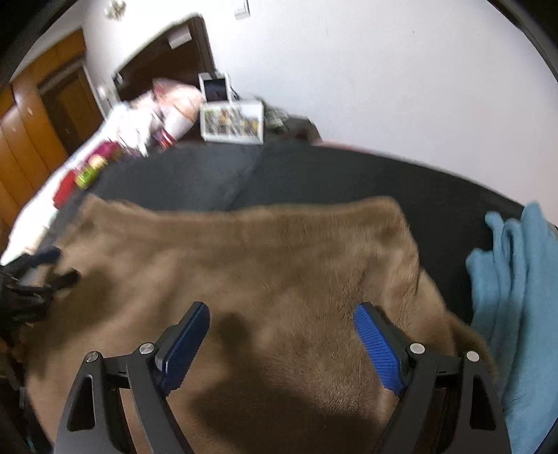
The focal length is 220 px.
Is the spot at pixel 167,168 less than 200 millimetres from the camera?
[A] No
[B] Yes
[A] No
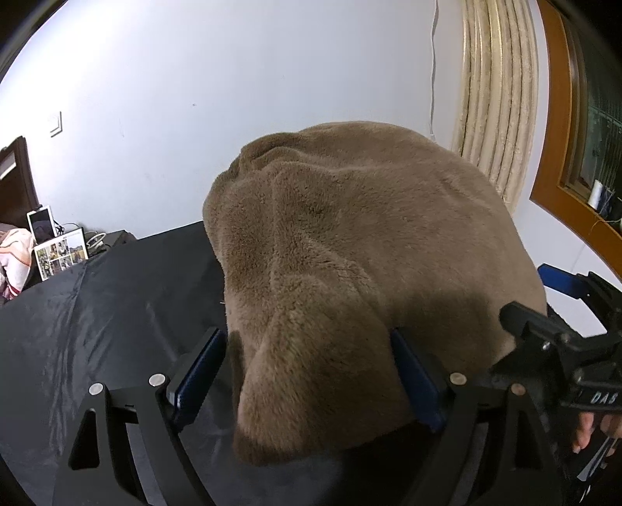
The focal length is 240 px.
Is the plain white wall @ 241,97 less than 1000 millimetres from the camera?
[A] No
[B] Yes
[B] Yes
